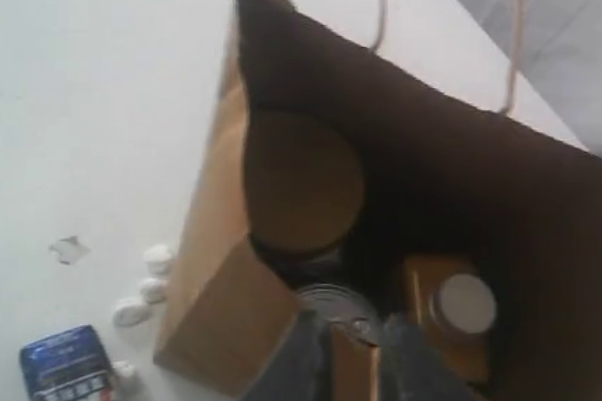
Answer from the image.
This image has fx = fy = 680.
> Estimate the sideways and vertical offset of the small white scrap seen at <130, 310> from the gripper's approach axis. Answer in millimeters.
Move the gripper 154 millimeters left and 182 millimeters down.
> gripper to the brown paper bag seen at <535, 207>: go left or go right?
That's right.
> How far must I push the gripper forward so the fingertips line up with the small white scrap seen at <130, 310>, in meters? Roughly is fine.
0.33 meters in the pointing direction.
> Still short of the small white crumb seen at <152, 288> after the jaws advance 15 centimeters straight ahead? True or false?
true
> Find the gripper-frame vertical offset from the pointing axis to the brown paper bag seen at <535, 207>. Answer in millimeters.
For the arm to point straight at the brown paper bag seen at <535, 207>, its up/down shift in the gripper's own frame is 87 millimeters down.
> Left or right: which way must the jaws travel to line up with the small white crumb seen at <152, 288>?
Left, as far as I can tell.
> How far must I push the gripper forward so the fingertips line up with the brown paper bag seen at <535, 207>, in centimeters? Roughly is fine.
About 29 centimeters, forward only.
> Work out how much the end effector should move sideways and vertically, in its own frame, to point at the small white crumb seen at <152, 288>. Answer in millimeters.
In the gripper frame, pointing the fingers straight at the small white crumb seen at <152, 288> calls for a shift of 141 millimeters left and 172 millimeters down.
